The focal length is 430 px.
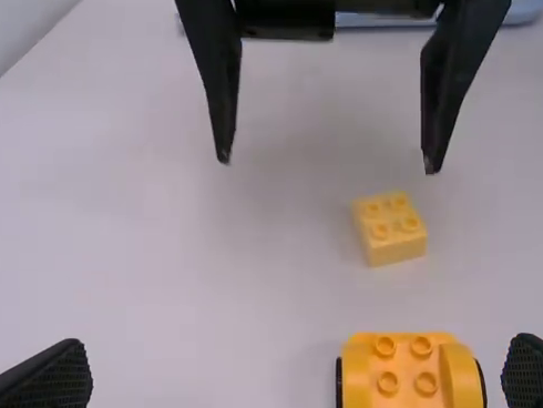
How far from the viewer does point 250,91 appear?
385 mm

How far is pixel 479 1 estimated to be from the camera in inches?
6.58

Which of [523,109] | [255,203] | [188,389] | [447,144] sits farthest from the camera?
[523,109]

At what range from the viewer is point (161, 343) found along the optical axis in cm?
23.5

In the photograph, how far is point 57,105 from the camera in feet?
1.369

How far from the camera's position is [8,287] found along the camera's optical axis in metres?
0.277

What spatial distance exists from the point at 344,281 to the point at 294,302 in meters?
0.031

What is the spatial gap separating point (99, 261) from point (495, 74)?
33.8cm

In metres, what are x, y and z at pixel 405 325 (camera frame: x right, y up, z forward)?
(0.069, -0.063, 0.219)

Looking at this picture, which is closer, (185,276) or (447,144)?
(447,144)

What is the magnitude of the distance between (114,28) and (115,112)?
181 mm

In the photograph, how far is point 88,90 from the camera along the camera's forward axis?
0.429 metres

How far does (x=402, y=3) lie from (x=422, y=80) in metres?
0.039

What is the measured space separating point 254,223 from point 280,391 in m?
0.109

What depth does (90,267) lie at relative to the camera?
0.912 ft

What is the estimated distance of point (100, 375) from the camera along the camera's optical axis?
0.748 feet

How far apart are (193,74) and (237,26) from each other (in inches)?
8.46

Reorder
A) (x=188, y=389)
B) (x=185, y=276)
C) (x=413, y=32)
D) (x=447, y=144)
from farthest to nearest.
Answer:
(x=413, y=32), (x=185, y=276), (x=188, y=389), (x=447, y=144)

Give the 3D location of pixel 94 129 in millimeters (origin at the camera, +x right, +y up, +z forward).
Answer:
(-152, 65, 381)

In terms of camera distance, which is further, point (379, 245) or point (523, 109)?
point (523, 109)

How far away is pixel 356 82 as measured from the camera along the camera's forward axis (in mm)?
372

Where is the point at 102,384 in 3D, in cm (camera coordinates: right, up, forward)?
(-8.6, -9.2, 22.5)

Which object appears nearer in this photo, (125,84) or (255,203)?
(255,203)
